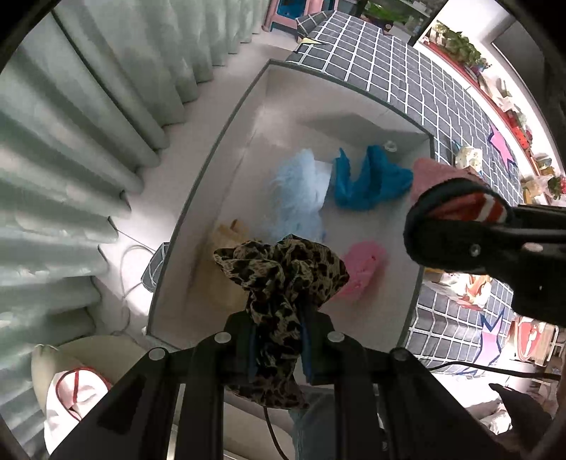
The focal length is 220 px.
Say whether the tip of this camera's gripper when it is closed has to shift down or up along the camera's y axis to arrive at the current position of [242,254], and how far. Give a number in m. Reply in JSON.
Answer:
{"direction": "up", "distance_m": 0.028}

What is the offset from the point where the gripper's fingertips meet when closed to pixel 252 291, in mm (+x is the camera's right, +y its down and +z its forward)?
(-11, -12, -32)

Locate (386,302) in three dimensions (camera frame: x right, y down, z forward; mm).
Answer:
(113, 64, 201)

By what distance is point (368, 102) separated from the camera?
189 millimetres

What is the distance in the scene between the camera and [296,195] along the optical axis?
0.22 m

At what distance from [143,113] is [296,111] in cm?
65.1

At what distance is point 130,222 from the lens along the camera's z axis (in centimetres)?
76.5

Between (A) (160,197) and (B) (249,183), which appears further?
(A) (160,197)

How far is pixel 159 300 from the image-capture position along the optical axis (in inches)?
5.54

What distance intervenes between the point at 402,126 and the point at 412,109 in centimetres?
20.4

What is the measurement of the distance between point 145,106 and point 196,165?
1.116 feet

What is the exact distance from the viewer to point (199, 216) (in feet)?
0.59

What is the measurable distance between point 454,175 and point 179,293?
9.04 inches

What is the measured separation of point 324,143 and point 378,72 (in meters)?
0.26

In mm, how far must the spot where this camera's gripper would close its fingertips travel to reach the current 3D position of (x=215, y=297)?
95

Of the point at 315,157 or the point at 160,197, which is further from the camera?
the point at 160,197

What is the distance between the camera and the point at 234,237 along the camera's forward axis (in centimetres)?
20.0

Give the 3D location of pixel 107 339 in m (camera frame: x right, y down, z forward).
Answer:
(-0.668, 0.386, 0.593)

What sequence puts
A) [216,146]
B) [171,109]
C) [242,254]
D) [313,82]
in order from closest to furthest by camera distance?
[242,254]
[216,146]
[313,82]
[171,109]

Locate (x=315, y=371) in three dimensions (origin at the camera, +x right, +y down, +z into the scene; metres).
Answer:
(0.013, 0.046, 0.066)

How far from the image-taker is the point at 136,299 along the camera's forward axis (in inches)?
29.18

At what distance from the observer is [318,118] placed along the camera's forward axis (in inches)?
9.65

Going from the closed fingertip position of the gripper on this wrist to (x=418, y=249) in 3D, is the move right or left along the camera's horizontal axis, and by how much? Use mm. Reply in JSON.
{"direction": "right", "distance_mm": 70}

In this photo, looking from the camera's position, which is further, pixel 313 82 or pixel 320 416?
pixel 320 416

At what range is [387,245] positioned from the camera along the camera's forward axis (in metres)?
0.24

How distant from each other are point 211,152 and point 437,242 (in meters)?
0.16

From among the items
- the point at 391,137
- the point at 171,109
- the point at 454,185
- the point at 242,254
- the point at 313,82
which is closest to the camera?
the point at 454,185
